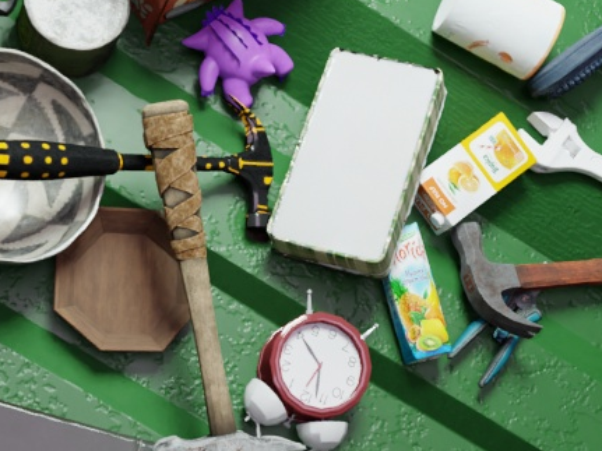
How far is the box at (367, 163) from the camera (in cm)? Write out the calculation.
Opposite edges: (389, 58), (320, 265)
Physical span across the line of sight ≈ 19.9 cm
Apparent span = √((389 - 320)² + (265 - 58)²) = 218 px
Focal length ≈ 1280 px
Depth = focal length × physical span / apparent span = 1280 × 19.9 / 218 = 116.8 cm
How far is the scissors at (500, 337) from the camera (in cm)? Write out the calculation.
Opposite edges: (538, 297), (479, 379)
Physical span across the line of sight ≈ 9.5 cm
Apparent span = √((538 - 479)² + (379 - 297)²) = 101 px
Depth = focal length × physical span / apparent span = 1280 × 9.5 / 101 = 120.4 cm
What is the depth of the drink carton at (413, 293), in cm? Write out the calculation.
Opposite edges: (405, 224), (443, 356)
Physical span across the line of sight ≈ 12.5 cm
Apparent span = √((443 - 405)² + (356 - 224)²) = 137 px
Depth = focal length × physical span / apparent span = 1280 × 12.5 / 137 = 116.8 cm
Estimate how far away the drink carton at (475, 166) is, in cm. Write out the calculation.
Opposite edges: (420, 211), (522, 133)
Physical span across the line of sight ≈ 12.3 cm
Apparent span = √((522 - 420)² + (211 - 133)²) = 128 px
Depth = focal length × physical span / apparent span = 1280 × 12.3 / 128 = 123.0 cm
